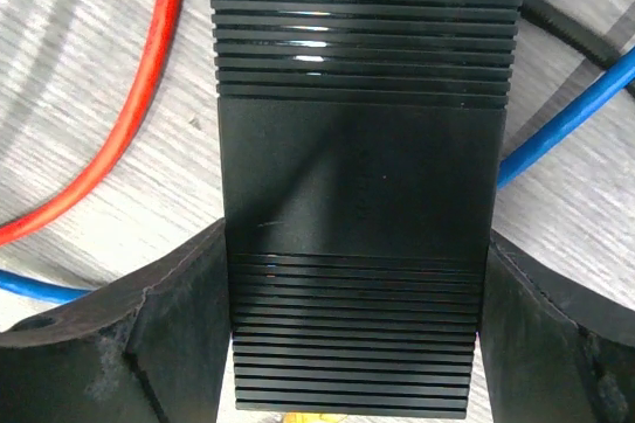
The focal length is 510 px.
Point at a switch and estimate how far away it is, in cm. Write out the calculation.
Position in the image: (361, 154)
Edge pixels: (221, 157), (497, 157)
Size in the image = 497 - 221 = 276 px
Real size ≈ 6.4 cm
Distance = focal length × real size / size in the image = 510 × 6.4 / 276 = 11.8 cm
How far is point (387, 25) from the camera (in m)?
0.106
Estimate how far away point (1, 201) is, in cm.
17.2
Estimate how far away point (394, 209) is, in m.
0.121
